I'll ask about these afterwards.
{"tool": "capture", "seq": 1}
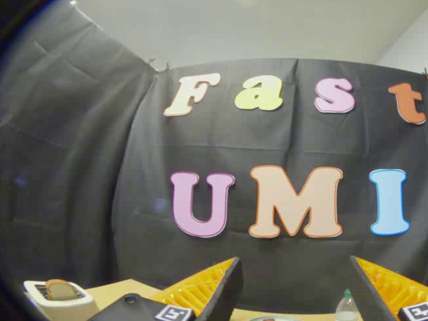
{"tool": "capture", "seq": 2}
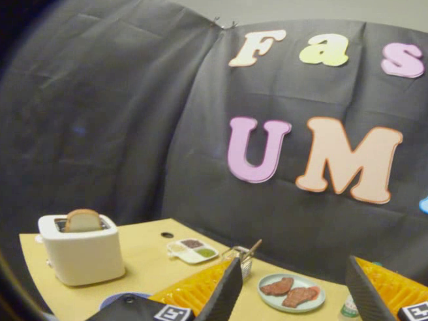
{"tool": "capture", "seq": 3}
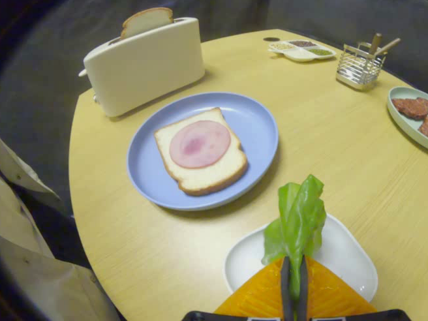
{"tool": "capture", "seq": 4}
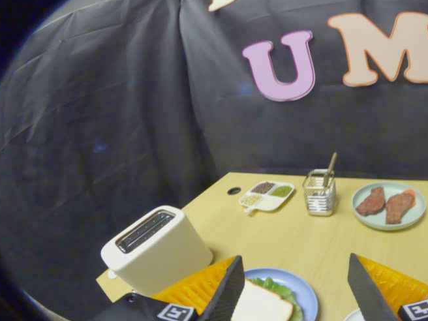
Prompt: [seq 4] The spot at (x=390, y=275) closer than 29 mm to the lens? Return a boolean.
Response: False

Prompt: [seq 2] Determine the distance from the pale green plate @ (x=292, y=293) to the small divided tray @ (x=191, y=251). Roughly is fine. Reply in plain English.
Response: The real-world distance between the pale green plate @ (x=292, y=293) and the small divided tray @ (x=191, y=251) is approximately 393 mm.

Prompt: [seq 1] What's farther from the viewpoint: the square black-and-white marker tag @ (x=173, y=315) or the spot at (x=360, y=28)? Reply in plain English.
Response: From the camera's viewpoint, the farther of the square black-and-white marker tag @ (x=173, y=315) and the spot at (x=360, y=28) is the spot at (x=360, y=28).

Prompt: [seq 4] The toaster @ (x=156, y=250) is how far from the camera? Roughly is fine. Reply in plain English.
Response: The estimated depth of the toaster @ (x=156, y=250) from the camera is 376 mm.

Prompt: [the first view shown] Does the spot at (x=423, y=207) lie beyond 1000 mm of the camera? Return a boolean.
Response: False

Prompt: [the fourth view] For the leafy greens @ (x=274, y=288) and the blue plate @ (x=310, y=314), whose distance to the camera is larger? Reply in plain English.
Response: Of the leafy greens @ (x=274, y=288) and the blue plate @ (x=310, y=314), the one with the larger depth is the leafy greens.

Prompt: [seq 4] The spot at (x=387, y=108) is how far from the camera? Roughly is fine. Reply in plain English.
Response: From where the picture was taken, the spot at (x=387, y=108) is about 504 mm away.

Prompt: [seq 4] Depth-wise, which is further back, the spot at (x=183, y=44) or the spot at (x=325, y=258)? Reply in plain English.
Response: Measured from the camera, the farther of the spot at (x=183, y=44) and the spot at (x=325, y=258) is the spot at (x=183, y=44).

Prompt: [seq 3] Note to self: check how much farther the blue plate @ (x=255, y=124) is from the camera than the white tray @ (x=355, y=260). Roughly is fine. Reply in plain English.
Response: The additional distance from the camera to the blue plate @ (x=255, y=124), beyond the white tray @ (x=355, y=260), is 149 mm.

